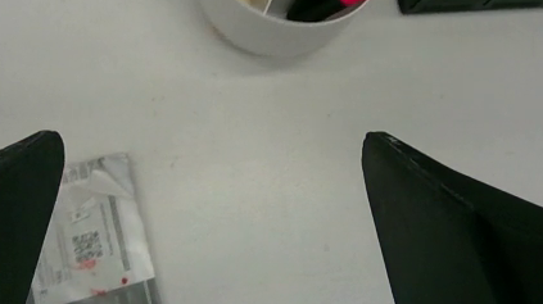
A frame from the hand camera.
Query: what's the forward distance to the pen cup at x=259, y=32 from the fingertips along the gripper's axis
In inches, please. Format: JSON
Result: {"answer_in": 7.9}
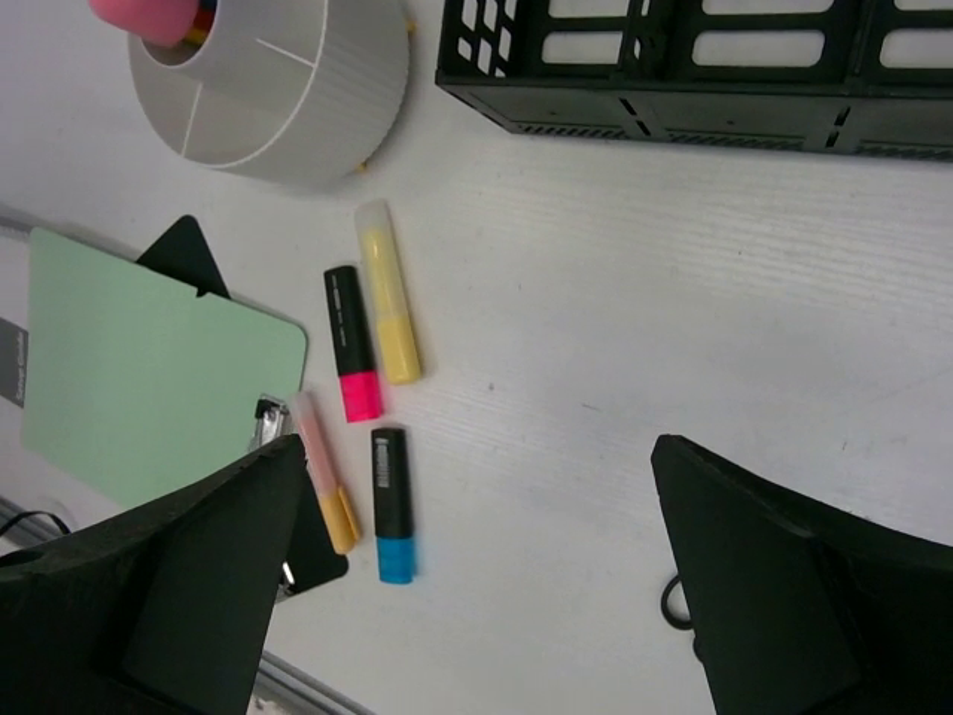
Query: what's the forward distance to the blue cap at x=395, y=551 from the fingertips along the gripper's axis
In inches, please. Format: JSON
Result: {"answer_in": 3.3}
